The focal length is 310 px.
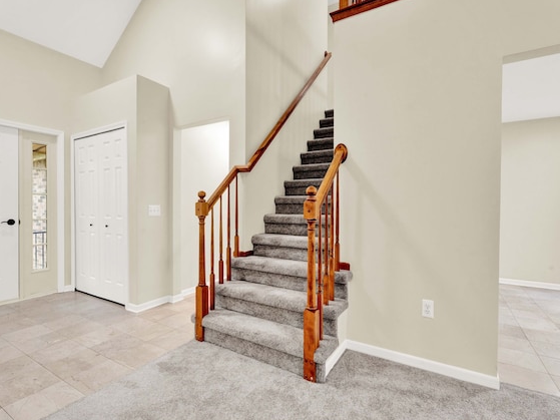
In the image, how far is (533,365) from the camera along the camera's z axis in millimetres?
2296

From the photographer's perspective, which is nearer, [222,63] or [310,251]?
[310,251]

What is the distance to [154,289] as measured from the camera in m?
3.54

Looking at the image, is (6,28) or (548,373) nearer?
(548,373)

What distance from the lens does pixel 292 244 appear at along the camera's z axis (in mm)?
2834

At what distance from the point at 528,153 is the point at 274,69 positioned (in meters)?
3.95

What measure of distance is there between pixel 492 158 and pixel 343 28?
149cm

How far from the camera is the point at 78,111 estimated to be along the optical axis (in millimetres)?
3960

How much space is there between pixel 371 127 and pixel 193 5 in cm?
257

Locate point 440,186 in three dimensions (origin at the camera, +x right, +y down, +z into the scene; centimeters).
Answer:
(108, -16, 215)

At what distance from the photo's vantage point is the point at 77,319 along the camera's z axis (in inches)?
122

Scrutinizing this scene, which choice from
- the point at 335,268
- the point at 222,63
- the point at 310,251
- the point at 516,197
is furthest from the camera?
the point at 516,197

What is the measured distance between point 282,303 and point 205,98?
230cm

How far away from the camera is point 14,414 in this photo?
170 centimetres

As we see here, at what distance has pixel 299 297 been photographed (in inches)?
92.6

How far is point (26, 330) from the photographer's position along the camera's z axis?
2.81 metres

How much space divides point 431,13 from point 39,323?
13.9 feet

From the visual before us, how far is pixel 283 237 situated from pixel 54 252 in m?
3.09

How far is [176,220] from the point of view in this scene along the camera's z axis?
3719 millimetres

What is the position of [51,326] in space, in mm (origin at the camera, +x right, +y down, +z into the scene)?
(-2170, 1104, 2911)

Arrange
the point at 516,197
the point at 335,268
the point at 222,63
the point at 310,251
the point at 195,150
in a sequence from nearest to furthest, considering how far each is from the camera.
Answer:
the point at 310,251 → the point at 335,268 → the point at 222,63 → the point at 195,150 → the point at 516,197

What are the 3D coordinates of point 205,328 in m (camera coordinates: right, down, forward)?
(-0.59, 0.94, 2.48)

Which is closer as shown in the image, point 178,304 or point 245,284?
point 245,284
